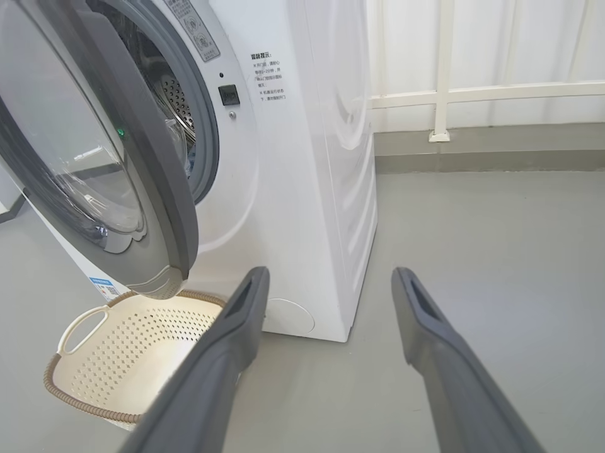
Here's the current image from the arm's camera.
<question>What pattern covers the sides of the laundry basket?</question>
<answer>Its sides are covered in rows of small holes.</answer>
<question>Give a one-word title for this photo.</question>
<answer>Laundry</answer>
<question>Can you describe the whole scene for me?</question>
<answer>A white front-loading washing machine stands with its round door open on a smooth grey floor, and a cream basket sits below the door. Two grey gripper fingers reach in from the bottom of the view. A white railing runs along a low ledge in the background.</answer>
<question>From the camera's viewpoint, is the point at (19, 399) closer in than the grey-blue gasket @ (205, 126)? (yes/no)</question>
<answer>No</answer>
